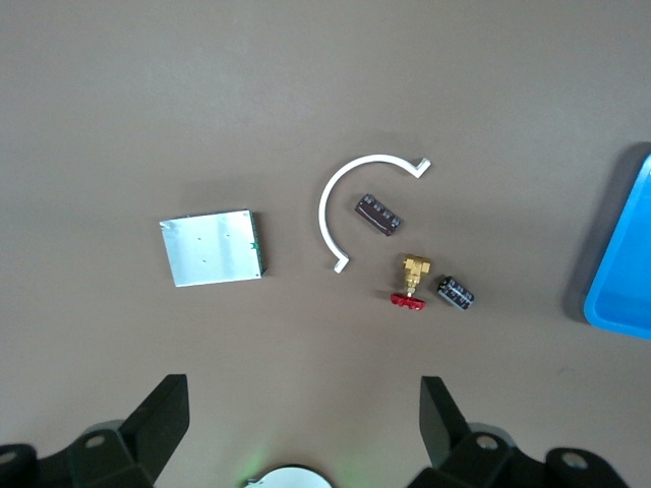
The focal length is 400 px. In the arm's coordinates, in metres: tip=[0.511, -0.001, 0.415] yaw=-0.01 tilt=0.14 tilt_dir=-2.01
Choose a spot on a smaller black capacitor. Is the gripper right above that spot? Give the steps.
Smaller black capacitor: at (451, 289)
Going straight down, the gripper lands at: (338, 228)
Gap right in the picture: about 0.160 m
Gap up in the picture: about -0.085 m
Picture right, in the arm's axes = (cos(yaw), sin(yaw)) = (cos(-0.01), sin(-0.01)) = (1.000, -0.010)
Picture up, in the arm's axes = (-sin(yaw), cos(yaw)) = (0.010, 1.000)
Move = gap right * picture right + gap up * picture up = 0.160 * (1.000, -0.010) + (-0.085) * (0.010, 1.000) = (0.159, -0.087) m
New position = tip + move = (0.511, -0.001) + (0.159, -0.087) = (0.670, -0.088) m
Length of the move = sqrt(0.159^2 + (-0.087)^2) = 0.181 m
Lined up (within 0.02 m)? 0.181 >= 0.02, so no
